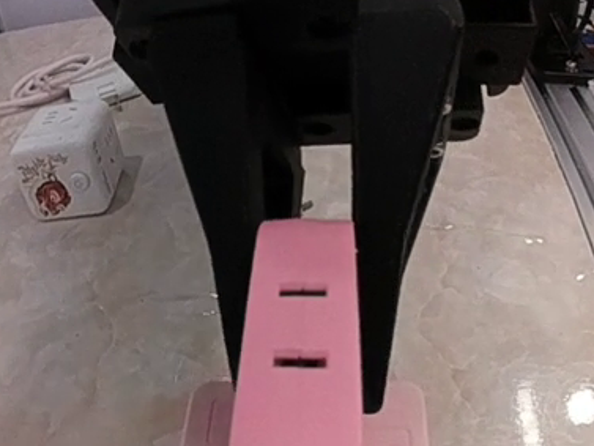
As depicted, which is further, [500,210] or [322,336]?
[500,210]

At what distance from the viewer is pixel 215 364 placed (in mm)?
248

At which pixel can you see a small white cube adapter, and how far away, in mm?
(68, 164), 317 mm

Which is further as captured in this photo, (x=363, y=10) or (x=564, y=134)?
(x=564, y=134)

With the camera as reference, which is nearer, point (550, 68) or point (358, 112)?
point (358, 112)

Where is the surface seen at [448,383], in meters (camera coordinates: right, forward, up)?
(0.066, 0.229, -0.069)

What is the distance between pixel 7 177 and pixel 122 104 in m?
0.122

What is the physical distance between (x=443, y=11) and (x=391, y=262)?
1.84 inches

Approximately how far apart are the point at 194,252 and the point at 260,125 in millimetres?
207

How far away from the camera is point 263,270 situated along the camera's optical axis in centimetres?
8.5

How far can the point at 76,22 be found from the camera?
0.690 m

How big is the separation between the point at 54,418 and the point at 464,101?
21.6 cm

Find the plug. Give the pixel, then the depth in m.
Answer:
(295, 401), 0.067 m

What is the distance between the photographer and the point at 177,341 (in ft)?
0.853

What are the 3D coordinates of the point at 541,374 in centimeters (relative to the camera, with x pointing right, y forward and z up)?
(11.0, 22.7, -6.7)

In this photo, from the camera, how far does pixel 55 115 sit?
0.336 metres

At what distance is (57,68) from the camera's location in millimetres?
540

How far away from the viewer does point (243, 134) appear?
0.103m

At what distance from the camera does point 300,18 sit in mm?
106
